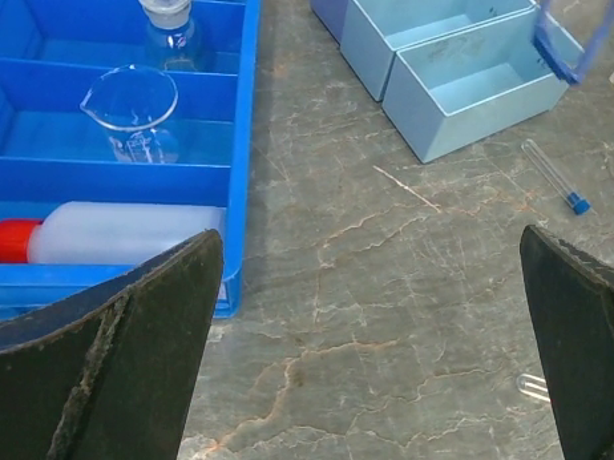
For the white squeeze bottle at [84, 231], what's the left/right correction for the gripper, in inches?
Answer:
left: 7
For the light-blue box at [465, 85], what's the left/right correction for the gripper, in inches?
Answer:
right: 4
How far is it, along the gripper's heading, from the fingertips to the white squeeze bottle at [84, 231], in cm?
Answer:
10
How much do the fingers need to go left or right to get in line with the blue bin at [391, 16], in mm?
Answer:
right: 17
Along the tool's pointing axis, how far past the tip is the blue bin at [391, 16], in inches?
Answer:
15
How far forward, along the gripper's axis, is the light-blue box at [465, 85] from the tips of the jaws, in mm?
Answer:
319
